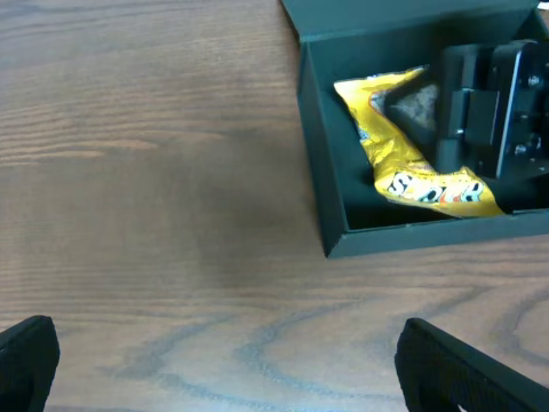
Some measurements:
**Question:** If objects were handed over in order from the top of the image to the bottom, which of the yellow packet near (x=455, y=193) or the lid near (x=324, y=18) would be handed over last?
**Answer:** the yellow packet

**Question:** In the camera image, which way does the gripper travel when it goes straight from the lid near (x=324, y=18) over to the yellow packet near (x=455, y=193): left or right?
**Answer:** right

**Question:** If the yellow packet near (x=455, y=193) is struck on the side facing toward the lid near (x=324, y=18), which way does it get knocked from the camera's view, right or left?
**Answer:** right

